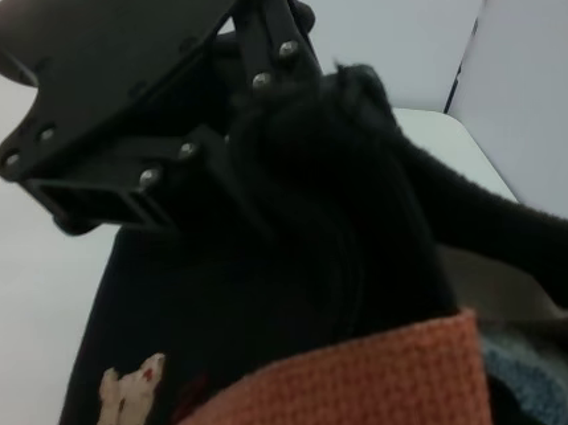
(1) Tell me: point x=523, y=186 or point x=416, y=98, which is nearer the camera?
(1) point x=416, y=98
(2) point x=523, y=186
Solution: (2) point x=523, y=186
(2) How far does point x=44, y=325 lie from the point of view of this shot?
(1) 27 in
(2) 19 in
Solution: (2) 19 in
(3) how far is point x=485, y=156 from point x=44, y=325 in real life
(1) 18 in
(2) 73 in
(3) 36 in
(4) 145 in
Solution: (1) 18 in
(4) From where this photo was taken, how far away is point x=32, y=350?
(1) 175 in
(2) 18 in
(3) 83 in
(4) 39 in
Solution: (2) 18 in
(5) How far back from the lens is point x=465, y=148?
(1) 60 in
(2) 31 in
(3) 119 in
(4) 15 in
Solution: (2) 31 in
(6) Looking at this photo, what's the depth of point x=505, y=81?
(1) 48 in
(2) 78 in
(3) 29 in
(4) 18 in
Solution: (3) 29 in
(7) How far does point x=485, y=156 lie from the point of view of this shot?
(1) 13 in
(2) 20 in
(3) 30 in
Solution: (3) 30 in
